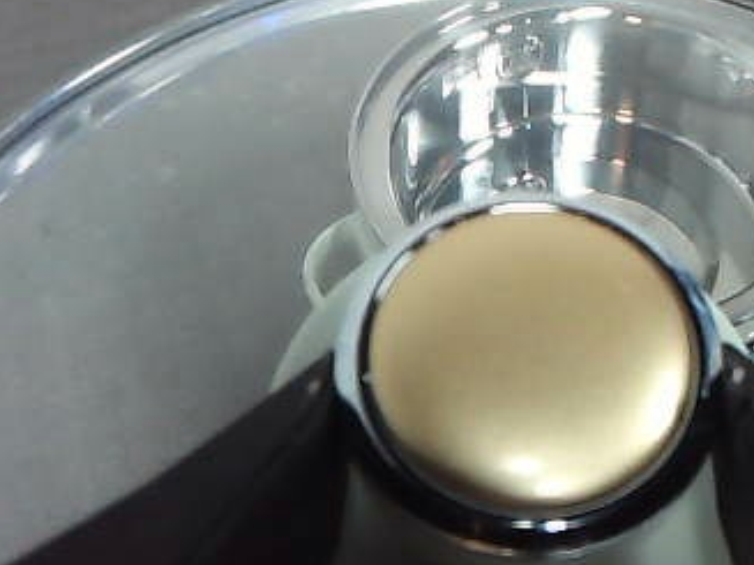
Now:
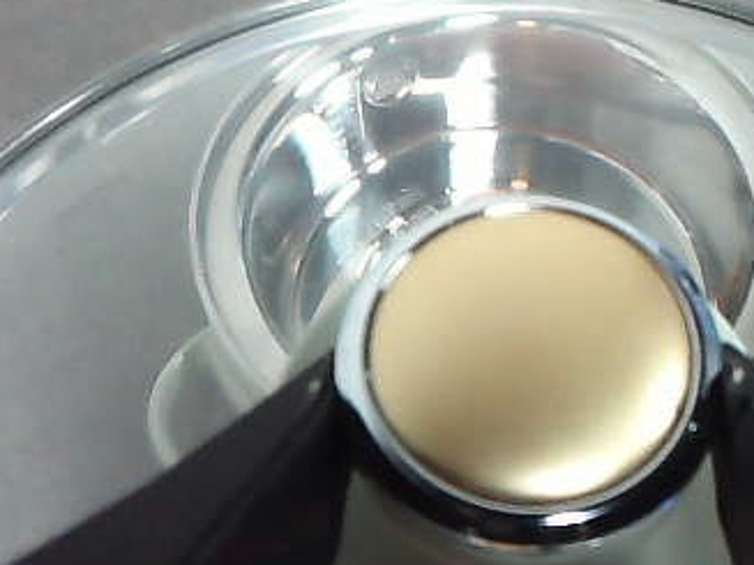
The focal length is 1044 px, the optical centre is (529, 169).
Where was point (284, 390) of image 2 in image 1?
on the gripper
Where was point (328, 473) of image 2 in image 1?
on the gripper
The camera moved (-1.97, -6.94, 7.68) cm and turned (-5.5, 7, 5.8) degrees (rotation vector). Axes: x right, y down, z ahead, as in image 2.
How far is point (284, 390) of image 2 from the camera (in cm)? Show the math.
Match in image 1: it moves with the camera, so can't triangulate
Depth ≈ 11.6 cm
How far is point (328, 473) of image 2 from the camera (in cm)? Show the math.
Match in image 1: it moves with the camera, so can't triangulate
Depth ≈ 11.4 cm
